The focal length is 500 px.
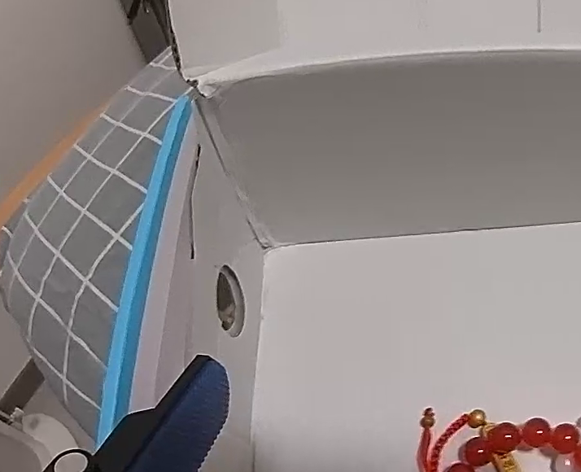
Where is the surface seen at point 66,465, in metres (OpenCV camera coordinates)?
(-0.043, 0.040, 0.077)

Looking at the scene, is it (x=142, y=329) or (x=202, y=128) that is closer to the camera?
(x=142, y=329)

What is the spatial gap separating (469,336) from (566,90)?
129 mm

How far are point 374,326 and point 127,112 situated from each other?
0.924ft

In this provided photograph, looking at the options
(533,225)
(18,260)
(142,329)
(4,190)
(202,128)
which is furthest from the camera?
(4,190)

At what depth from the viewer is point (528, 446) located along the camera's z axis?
0.20 m

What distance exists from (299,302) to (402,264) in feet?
0.20

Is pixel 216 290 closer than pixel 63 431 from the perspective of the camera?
Yes

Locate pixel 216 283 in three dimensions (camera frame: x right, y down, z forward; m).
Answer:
(-0.034, 0.021, 0.224)

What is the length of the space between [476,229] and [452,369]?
0.279ft

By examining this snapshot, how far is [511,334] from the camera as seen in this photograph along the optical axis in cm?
23.1

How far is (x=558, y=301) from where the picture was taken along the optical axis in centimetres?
23.3

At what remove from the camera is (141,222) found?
0.549 ft

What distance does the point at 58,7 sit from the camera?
0.69 metres

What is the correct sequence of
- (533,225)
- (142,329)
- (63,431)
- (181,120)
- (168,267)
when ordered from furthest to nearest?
(63,431) > (533,225) > (181,120) > (168,267) > (142,329)

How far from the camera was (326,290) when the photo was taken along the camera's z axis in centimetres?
27.3

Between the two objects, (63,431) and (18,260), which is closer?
(18,260)

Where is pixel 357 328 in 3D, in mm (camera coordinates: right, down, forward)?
(34, 48, 255)

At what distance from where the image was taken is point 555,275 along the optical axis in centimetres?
24.2

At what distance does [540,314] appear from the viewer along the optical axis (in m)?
0.23

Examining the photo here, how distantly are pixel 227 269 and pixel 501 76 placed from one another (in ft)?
0.50

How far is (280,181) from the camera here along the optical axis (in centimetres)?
25.0

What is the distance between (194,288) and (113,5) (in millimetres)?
749
